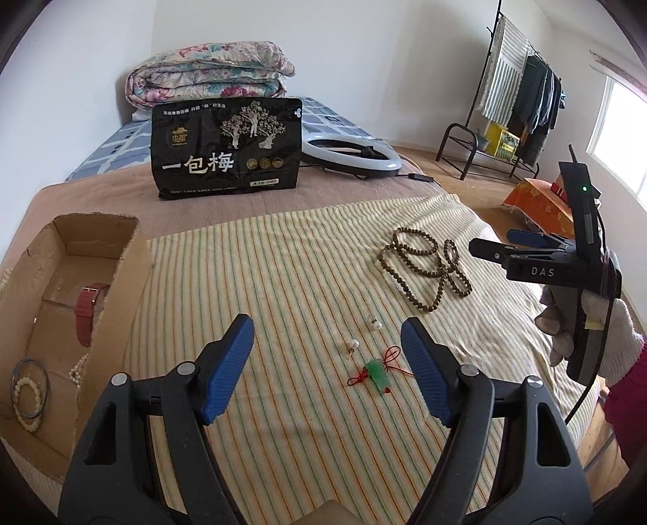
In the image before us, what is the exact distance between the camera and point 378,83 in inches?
56.59

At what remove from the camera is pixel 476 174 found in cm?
170.7

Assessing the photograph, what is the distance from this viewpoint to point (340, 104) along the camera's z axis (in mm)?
1495

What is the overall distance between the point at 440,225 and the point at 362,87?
153.0 centimetres

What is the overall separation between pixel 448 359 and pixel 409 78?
6.630ft

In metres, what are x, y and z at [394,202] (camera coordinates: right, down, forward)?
(0.122, -0.091, 0.417)

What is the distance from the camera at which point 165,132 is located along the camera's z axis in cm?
27.5

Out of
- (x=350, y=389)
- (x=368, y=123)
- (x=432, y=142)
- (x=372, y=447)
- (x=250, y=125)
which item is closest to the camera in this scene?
(x=372, y=447)

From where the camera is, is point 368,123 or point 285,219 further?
point 368,123

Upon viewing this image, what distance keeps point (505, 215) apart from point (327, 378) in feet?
5.629

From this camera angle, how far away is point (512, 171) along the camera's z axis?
7.343ft

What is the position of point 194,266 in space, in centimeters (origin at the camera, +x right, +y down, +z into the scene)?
(-14.1, 1.3, 24.5)

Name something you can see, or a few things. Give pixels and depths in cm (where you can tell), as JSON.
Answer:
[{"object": "cardboard box", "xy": [134, 283], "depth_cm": 18.4}, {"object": "black snack bag", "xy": [227, 156], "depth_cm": 33.0}, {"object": "orange box", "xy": [542, 204]}, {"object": "red watch strap", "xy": [87, 313]}, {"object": "clothes rack", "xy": [522, 97]}]

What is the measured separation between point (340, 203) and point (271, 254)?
0.164 meters

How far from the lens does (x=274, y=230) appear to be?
30.9 cm

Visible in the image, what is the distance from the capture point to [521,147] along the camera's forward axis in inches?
65.75

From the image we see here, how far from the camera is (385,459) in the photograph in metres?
0.139

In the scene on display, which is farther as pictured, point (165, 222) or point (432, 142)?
point (432, 142)
